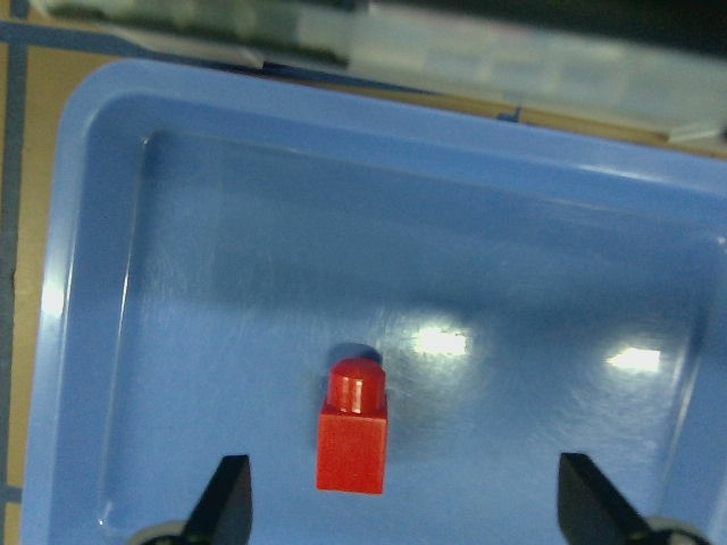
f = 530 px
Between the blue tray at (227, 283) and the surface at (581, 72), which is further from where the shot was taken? blue tray at (227, 283)
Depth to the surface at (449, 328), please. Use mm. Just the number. 256
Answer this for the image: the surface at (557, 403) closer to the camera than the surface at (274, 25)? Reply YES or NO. NO
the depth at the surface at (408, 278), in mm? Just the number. 255
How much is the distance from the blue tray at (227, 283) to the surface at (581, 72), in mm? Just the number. 206
